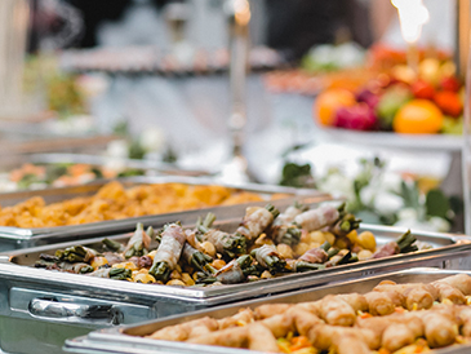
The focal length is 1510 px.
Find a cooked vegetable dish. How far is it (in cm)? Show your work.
Position in the image: (232, 248)
Edge pixels: (35, 264), (422, 244)
Span in the image = √((422 - 35)² + (264 - 244)²) = 388 px
Actual span ≈ 38.4 cm
Distance from the camera = focal length · actual span / span in the image = 1510 · 38.4 / 388 = 149.4 cm
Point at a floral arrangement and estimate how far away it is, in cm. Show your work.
Position in the image: (382, 194)
Edge pixels: (283, 168), (458, 212)
Span in the image = √((458 - 283)² + (212 - 168)²) = 180 px
Actual span ≈ 24.7 cm
Distance from the camera = focal length · actual span / span in the image = 1510 · 24.7 / 180 = 207.2 cm
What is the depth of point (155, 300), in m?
1.341
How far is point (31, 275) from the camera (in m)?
1.387
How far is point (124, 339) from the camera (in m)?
1.188
